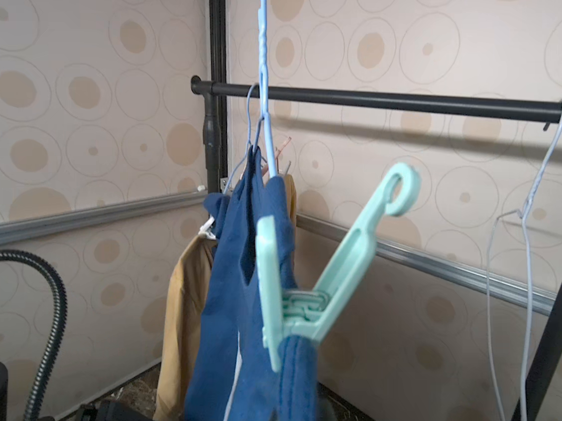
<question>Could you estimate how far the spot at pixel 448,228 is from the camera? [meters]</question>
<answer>About 0.607 m.</answer>
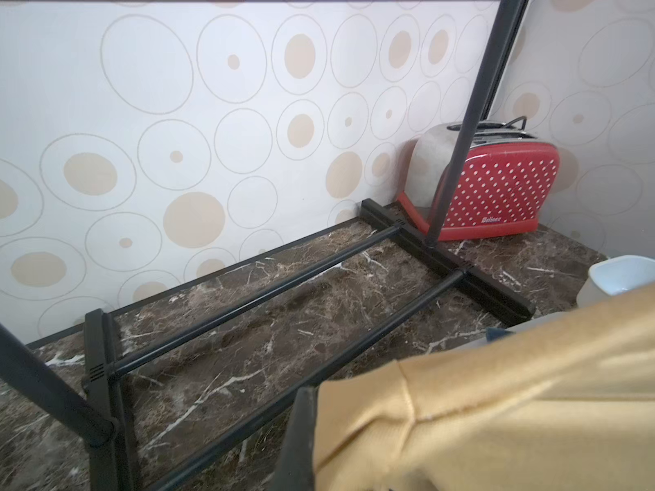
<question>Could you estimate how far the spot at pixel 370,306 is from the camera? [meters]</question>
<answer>About 0.480 m.</answer>
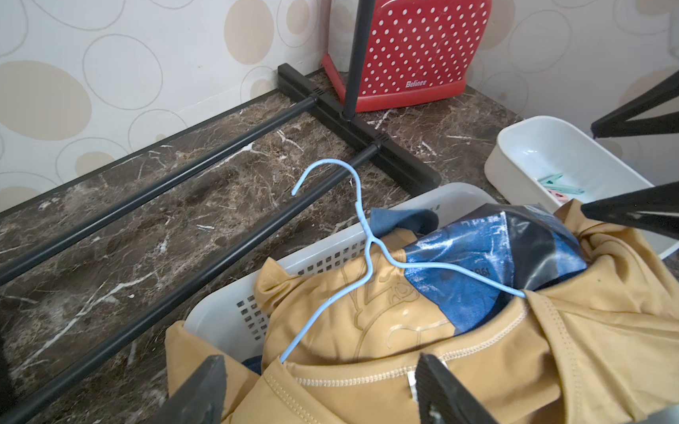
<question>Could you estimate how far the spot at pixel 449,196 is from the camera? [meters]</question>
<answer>About 0.321 m.</answer>
